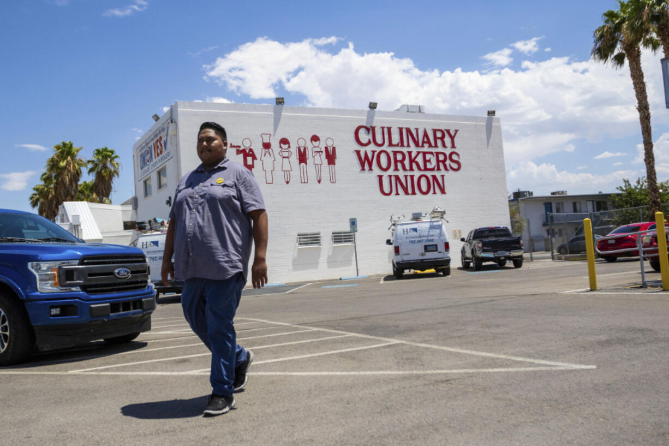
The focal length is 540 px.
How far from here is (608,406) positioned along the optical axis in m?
3.32

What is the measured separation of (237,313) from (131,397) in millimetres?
6975

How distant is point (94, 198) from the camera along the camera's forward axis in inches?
1800

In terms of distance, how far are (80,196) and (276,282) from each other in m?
28.2

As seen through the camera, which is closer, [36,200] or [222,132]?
[222,132]

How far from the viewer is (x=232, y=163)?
409 centimetres

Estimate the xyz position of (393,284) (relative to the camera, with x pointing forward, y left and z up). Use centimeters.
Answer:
(1809, -195, -203)

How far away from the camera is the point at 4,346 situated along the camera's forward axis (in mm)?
6062

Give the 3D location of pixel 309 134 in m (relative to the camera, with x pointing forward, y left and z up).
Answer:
(26.73, 1.22, 4.36)

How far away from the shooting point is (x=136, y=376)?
514 cm

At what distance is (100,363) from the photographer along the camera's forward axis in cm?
604

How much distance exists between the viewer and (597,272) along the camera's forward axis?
1595cm

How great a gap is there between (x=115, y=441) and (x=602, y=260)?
24.1m

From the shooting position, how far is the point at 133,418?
3.69 meters

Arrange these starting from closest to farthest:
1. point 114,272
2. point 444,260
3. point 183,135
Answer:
point 114,272
point 444,260
point 183,135

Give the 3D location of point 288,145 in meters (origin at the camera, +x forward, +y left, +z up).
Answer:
(26.28, 2.20, 3.74)

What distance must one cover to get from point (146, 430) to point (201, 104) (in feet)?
76.1

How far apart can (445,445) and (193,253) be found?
6.59ft

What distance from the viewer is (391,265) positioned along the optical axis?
28031 mm

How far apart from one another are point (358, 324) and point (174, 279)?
4.32 meters

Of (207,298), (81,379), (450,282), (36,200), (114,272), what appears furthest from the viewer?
(36,200)

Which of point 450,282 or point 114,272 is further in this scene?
point 450,282

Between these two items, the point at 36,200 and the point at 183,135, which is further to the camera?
the point at 36,200
